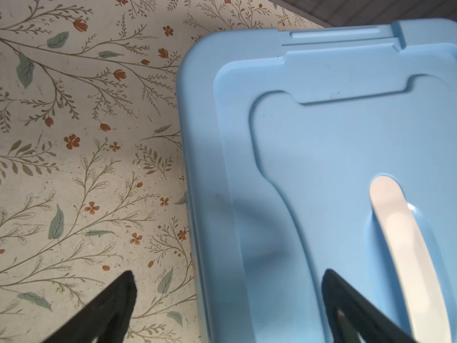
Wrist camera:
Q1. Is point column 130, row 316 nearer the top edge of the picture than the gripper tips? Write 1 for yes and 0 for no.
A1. 0

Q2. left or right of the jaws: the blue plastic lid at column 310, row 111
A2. right

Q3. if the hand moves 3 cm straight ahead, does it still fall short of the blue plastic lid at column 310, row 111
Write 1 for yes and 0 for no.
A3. 1

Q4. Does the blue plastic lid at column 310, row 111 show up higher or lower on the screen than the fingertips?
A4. higher

